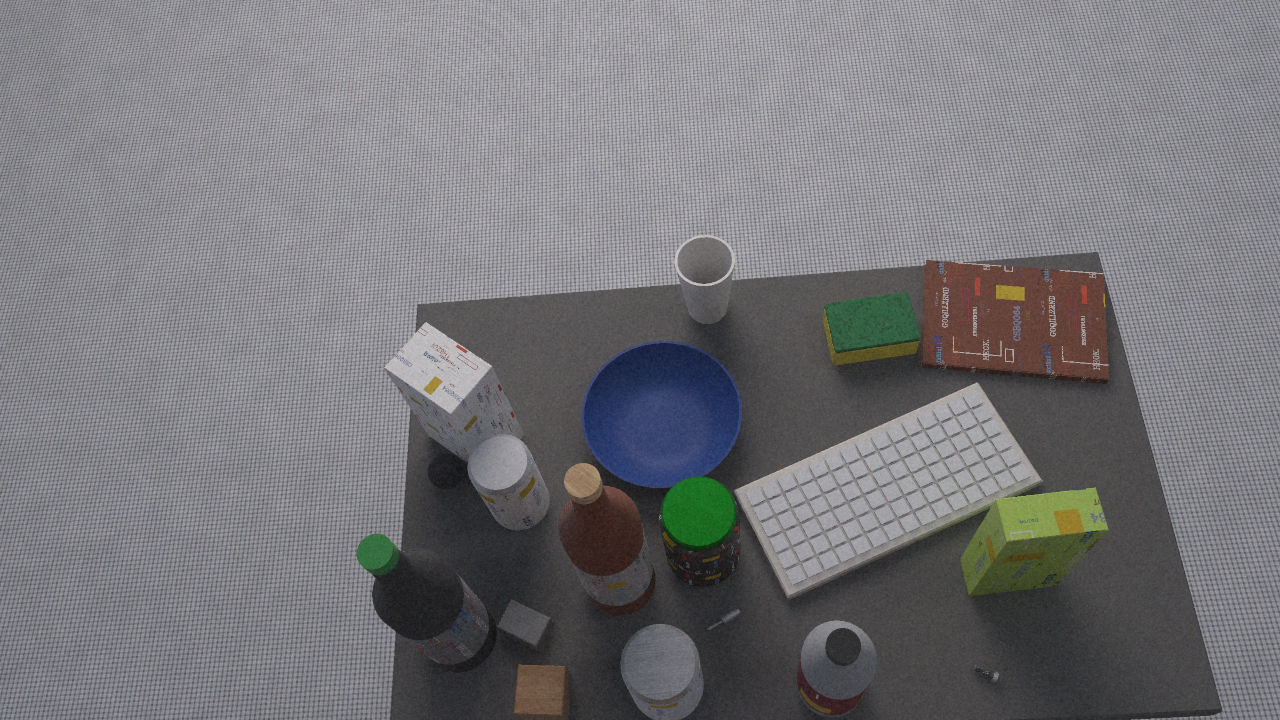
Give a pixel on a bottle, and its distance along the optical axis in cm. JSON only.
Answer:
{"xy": [428, 604], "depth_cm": 95.2}

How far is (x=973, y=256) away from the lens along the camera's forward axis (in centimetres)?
206.9

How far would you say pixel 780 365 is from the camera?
1.257 metres

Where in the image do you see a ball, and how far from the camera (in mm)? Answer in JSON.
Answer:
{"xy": [445, 471], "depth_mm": 1192}

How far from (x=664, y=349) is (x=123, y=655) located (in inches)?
47.88

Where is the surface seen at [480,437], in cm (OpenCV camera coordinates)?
(-16.9, 8.2, 115.1)

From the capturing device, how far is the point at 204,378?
2096 millimetres

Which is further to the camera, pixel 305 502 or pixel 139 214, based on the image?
pixel 139 214

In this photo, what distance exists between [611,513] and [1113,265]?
145.3 cm

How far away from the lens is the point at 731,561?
1106mm

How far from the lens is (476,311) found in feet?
4.349

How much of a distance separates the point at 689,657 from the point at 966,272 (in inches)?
22.66

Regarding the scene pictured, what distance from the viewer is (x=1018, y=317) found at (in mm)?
1245

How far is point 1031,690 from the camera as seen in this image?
1.072m

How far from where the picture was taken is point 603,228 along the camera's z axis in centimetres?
217.3

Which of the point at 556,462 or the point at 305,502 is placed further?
the point at 305,502

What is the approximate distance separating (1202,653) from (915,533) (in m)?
0.296

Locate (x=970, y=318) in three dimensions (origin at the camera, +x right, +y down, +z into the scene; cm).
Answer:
(38.0, -4.8, 125.0)

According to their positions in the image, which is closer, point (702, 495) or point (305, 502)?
point (702, 495)
